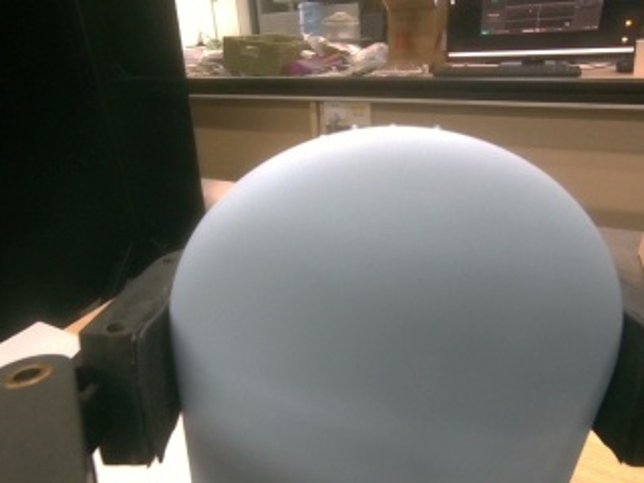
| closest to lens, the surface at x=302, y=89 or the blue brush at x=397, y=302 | The blue brush at x=397, y=302 |
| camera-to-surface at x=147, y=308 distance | 3.0 inches |
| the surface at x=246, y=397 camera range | 2.7 inches |
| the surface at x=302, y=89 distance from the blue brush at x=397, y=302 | 42.8 inches |
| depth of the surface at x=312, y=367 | 2.6 inches |
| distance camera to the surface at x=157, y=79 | 46.8 inches |
